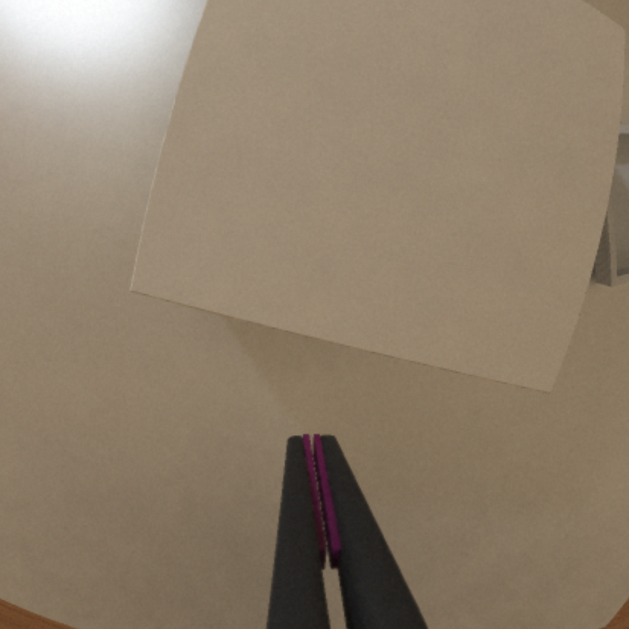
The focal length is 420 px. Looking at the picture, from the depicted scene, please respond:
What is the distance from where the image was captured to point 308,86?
0.14m

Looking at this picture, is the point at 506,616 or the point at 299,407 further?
the point at 506,616

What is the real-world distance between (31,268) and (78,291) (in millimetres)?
41

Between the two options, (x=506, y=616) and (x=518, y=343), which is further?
(x=506, y=616)

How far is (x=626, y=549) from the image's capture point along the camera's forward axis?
35.5cm

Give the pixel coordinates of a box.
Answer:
(387, 143)

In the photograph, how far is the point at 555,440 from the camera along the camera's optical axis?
11.73 inches

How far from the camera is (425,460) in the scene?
0.951 feet

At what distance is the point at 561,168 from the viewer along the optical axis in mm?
149

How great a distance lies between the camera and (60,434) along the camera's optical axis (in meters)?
0.27

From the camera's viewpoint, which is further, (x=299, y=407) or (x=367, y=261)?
(x=299, y=407)

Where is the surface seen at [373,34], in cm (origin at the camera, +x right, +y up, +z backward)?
(2.4, 10.5, -13.2)

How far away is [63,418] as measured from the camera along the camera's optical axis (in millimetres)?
263

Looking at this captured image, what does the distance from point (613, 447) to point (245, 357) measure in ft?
1.11

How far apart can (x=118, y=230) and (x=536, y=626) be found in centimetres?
61.8

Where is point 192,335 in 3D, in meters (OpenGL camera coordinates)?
(-0.076, -0.014, -0.255)

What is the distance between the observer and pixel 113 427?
0.875 feet

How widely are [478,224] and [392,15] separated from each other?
8.8 cm
